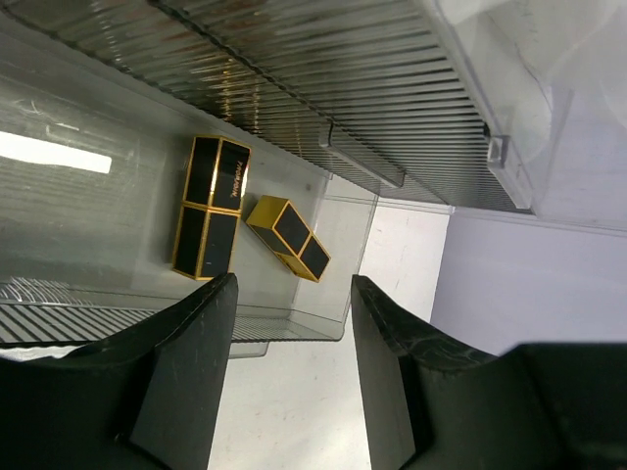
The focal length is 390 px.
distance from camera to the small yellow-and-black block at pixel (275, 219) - 24.2 cm
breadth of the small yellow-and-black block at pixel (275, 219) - 3.0 cm
